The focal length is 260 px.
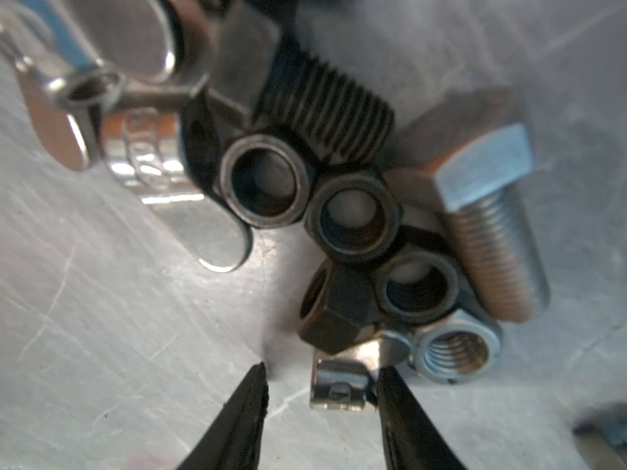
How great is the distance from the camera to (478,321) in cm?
6.6

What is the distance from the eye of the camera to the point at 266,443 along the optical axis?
12.5cm

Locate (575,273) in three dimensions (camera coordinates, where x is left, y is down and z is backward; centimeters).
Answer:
(-7.1, 1.0, -7.0)

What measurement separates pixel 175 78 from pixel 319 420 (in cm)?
12.2

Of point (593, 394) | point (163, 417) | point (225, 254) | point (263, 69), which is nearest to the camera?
point (263, 69)

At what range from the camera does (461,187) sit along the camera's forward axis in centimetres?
4.2

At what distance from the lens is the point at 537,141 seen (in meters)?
0.06

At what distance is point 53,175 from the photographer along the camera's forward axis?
0.260ft

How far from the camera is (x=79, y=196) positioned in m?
0.08

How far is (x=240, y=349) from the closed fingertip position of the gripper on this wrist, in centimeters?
3.1

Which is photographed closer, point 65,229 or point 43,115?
point 43,115

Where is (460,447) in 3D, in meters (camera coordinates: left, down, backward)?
(-0.061, 0.082, -0.108)

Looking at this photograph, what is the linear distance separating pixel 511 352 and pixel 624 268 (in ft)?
0.12

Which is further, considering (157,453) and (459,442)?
(157,453)

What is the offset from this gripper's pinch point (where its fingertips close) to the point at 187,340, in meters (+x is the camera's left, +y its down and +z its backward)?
(0.050, -0.011, -0.007)

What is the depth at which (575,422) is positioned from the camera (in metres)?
0.09

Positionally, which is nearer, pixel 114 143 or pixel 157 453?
pixel 114 143

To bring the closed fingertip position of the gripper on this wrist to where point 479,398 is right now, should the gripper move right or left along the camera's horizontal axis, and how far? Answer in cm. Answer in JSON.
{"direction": "right", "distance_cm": 5.8}

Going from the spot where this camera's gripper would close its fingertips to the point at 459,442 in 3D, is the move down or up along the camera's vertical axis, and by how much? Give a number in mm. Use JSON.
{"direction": "down", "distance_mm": 31}

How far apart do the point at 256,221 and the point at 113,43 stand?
4.0cm

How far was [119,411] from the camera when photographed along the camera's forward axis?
5.11 inches

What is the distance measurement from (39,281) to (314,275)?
101 millimetres

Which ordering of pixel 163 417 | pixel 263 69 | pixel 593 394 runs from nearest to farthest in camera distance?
pixel 263 69 → pixel 593 394 → pixel 163 417

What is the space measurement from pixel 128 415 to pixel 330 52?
0.17m

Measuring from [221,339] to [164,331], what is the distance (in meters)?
0.02

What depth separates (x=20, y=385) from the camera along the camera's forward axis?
132mm

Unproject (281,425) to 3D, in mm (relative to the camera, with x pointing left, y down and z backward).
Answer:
(14, 78, -118)
